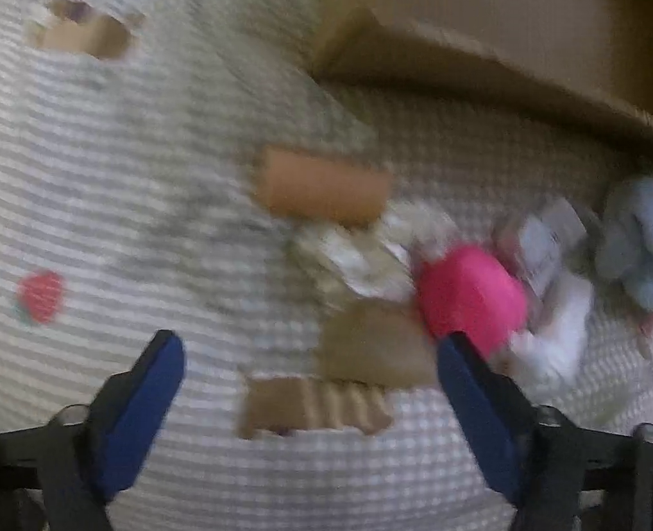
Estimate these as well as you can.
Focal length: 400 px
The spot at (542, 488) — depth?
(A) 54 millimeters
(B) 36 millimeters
A
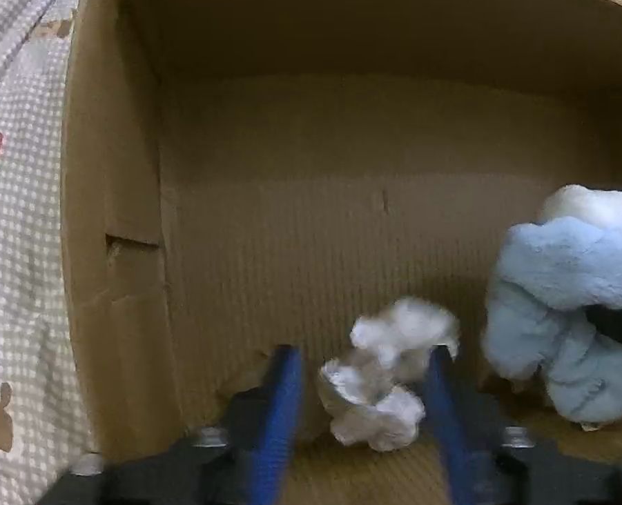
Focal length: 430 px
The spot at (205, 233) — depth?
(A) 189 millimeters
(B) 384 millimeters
A
